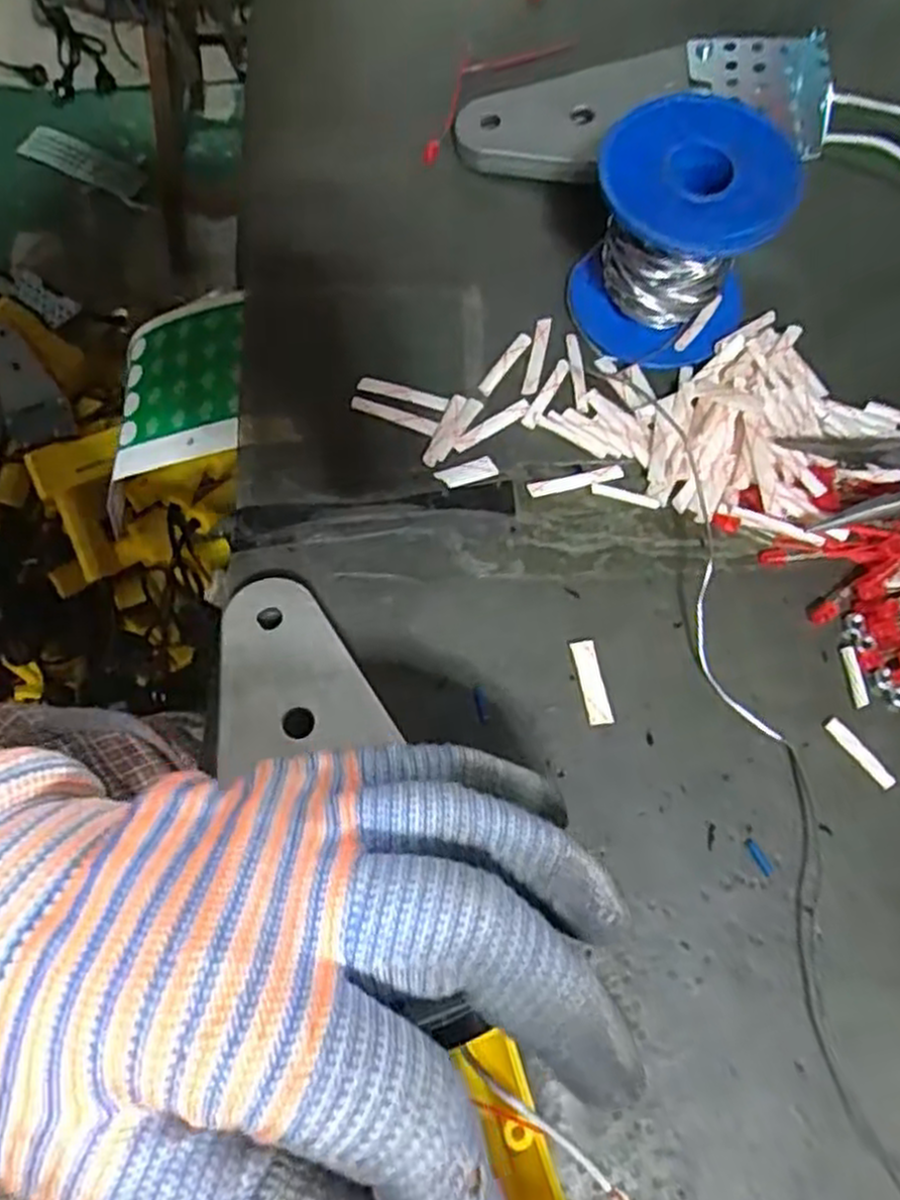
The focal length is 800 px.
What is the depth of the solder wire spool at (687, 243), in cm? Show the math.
Endpoints: (736, 101), (606, 357)
Physical size ≈ 10.0 cm
Size in the image = √((736 − 606)² + (357 − 101)²) = 287 px
Distance from the camera = focal length × physical size ÷ size in the image = 800 × 10.0 ÷ 287 = 27.9 cm
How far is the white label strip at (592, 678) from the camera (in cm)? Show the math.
Endpoints: (580, 640), (602, 726)
Physical size ≈ 2.8 cm
Size in the image = √((602 − 580)² + (726 − 640)²) = 89 px
Distance from the camera = focal length × physical size ÷ size in the image = 800 × 2.8 ÷ 89 = 25.2 cm
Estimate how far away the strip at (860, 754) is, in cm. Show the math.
Endpoints: (828, 720), (892, 788)
Physical size ≈ 2.9 cm
Size in the image = √((892 − 828)² + (788 − 720)²) = 93 px
Distance from the camera = focal length × physical size ÷ size in the image = 800 × 2.9 ÷ 93 = 24.9 cm
